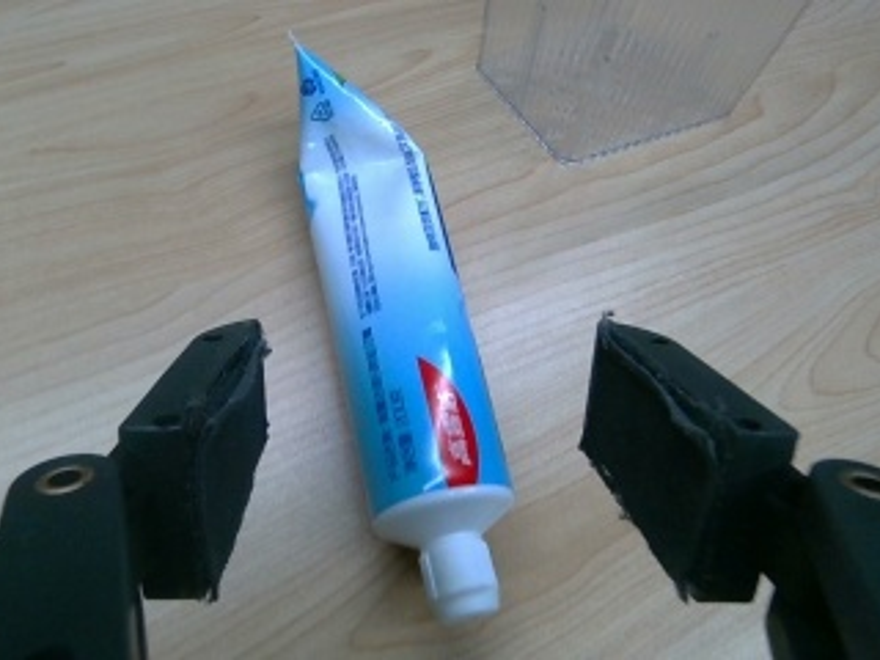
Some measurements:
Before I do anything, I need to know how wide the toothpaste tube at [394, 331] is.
4.0 cm
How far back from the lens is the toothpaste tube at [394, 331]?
16.8 cm
